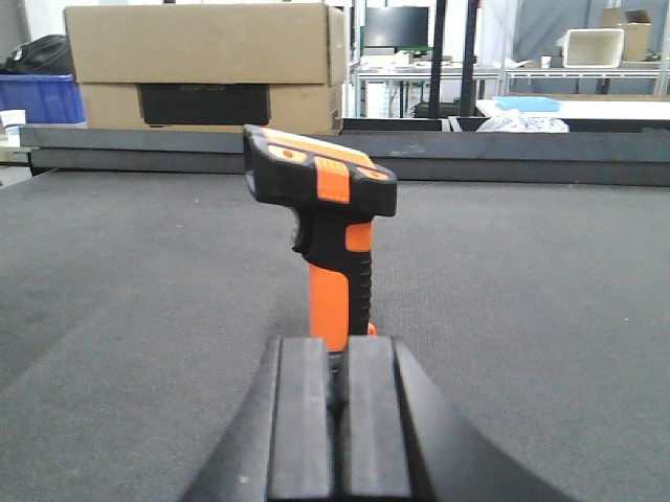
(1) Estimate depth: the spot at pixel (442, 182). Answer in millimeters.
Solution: About 915 mm
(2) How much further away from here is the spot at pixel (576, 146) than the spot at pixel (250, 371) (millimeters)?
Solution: About 471 mm
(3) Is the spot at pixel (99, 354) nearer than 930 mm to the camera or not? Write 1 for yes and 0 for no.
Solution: 1
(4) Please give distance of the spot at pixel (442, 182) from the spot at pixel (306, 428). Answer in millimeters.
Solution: About 862 mm
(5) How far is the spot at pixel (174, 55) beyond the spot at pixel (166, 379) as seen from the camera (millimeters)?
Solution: About 550 mm
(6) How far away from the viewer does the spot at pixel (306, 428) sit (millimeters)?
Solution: About 84 mm
